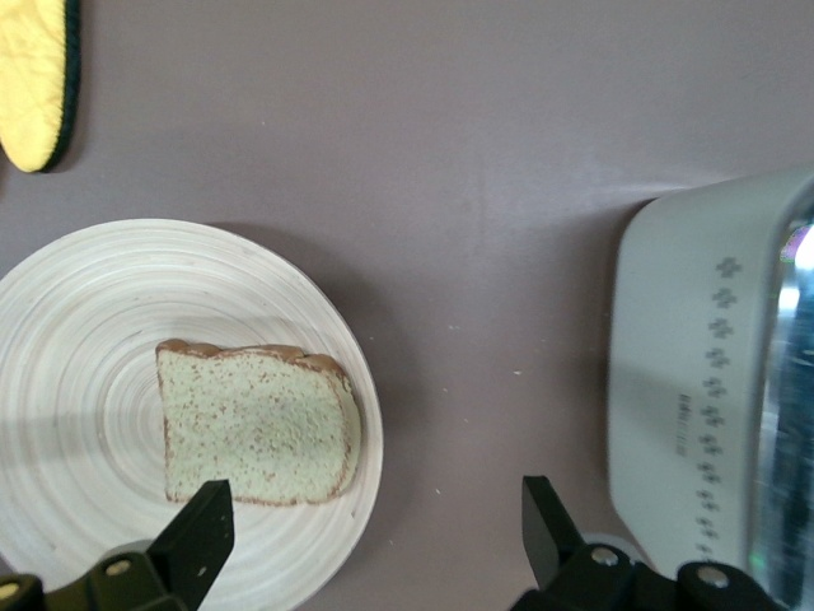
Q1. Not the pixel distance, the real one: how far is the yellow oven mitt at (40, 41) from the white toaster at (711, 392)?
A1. 46.2 cm.

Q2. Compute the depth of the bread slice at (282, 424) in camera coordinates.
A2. 33.3 cm.

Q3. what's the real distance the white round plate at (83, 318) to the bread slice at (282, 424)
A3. 16.4 cm.

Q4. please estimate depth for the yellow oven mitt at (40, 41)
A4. 33.6 cm.

